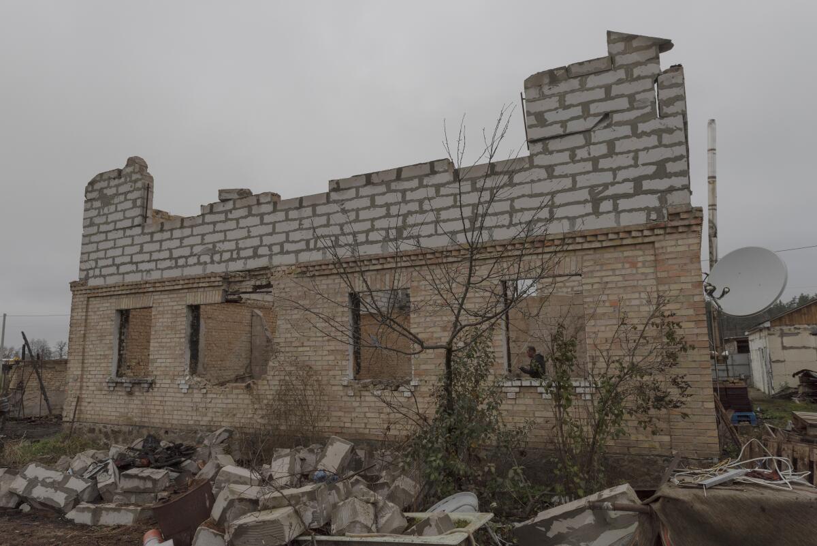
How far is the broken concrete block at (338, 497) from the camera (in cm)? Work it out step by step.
Edges: (334, 482), (333, 510)
Real span ≈ 23.7 cm
Span in the image = √((334 - 333)² + (510 - 482)²) = 28 px
Focal length ≈ 510 px
Distance = focal length × real span / span in the image = 510 × 23.7 / 28 = 431.7 cm
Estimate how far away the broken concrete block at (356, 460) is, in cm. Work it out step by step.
Edges: (355, 448), (355, 472)
Real span ≈ 31.2 cm
Span in the image = 472 - 448 = 24 px
Distance = focal length × real span / span in the image = 510 × 31.2 / 24 = 663.0 cm
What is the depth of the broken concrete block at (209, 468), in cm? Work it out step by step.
Edges: (215, 460), (197, 480)
Real span ≈ 33.9 cm
Span in the image = √((215 - 197)² + (480 - 460)²) = 27 px
Distance = focal length × real span / span in the image = 510 × 33.9 / 27 = 640.3 cm
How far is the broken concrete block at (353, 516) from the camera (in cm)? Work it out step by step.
Edges: (331, 517), (375, 517)
Real span ≈ 34.0 cm
Span in the image = 375 - 331 = 44 px
Distance = focal length × real span / span in the image = 510 × 34.0 / 44 = 394.1 cm
